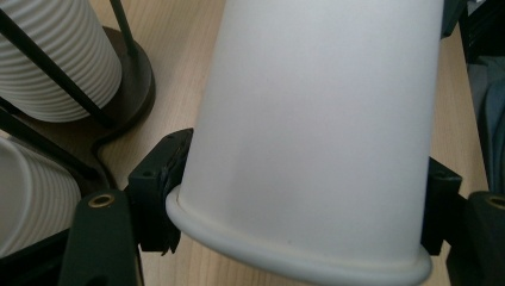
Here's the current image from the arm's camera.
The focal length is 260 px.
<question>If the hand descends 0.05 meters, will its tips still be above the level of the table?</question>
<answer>yes</answer>
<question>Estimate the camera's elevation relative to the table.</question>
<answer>It's 0.189 meters up.</answer>
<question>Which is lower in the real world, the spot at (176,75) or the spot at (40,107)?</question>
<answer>It's the spot at (176,75).</answer>
